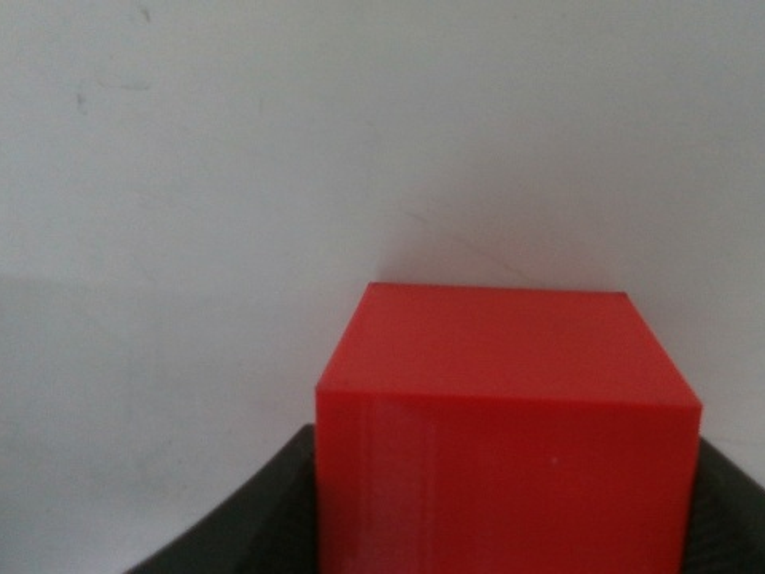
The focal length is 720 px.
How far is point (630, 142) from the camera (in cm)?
13.3
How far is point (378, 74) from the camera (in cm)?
12.9
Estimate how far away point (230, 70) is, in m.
0.129
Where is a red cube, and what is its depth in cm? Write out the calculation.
Pixel: (510, 405)
Edges: (317, 428), (697, 428)
Apparent span = 697 - 317 = 380 px
Physical span ~ 5.0 cm
Depth = focal length * physical span / apparent span = 720 * 5.0 / 380 = 9.5 cm
